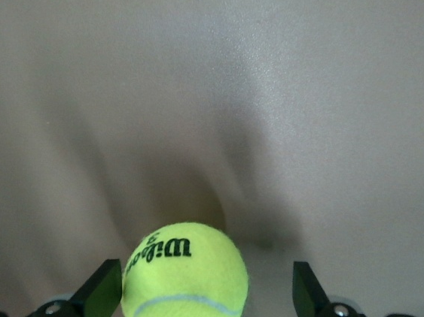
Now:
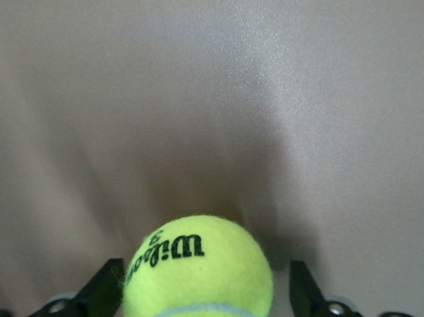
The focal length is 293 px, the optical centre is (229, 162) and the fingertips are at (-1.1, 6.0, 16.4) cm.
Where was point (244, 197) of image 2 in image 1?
[233, 199]
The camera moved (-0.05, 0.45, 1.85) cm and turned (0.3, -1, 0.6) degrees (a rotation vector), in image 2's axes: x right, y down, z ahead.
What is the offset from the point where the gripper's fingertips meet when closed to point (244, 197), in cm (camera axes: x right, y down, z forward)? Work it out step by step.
In image 1: (233, 199)
Lens distortion: small
Without the rotation = (233, 199) rotated by (-0.3, 1, -0.6) degrees = (239, 201)
Shift in x = 239 - 244 = -5 px, too small to triangulate
Estimated depth ≈ 16.0 cm
Right of the camera = (x - centre x) × depth / focal length = (244 - 229) × 16.0 / 293 = 0.8 cm
Down from the camera = (y - centre y) × depth / focal length = (197 - 162) × 16.0 / 293 = 1.9 cm
Offset = (right, down, depth) - fingertips = (0.8, 1.9, 16.0) - (-1.1, 6.0, 16.4) = (1.9, -4.1, -0.4) cm
Between the fingers? no
